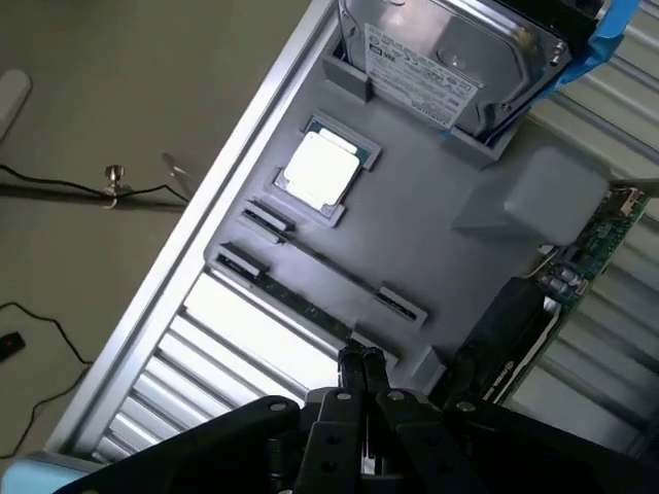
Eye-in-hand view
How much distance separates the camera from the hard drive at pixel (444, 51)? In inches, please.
6.8 inches from the camera.
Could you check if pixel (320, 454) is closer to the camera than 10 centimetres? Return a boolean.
true
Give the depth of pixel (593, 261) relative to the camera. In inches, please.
The camera is 8.1 inches from pixel (593, 261).
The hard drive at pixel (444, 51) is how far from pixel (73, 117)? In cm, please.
Around 138.1 centimetres, point to point.
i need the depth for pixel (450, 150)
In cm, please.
The camera is 27.7 centimetres from pixel (450, 150).
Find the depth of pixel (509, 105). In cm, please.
Close to 19.0 centimetres.
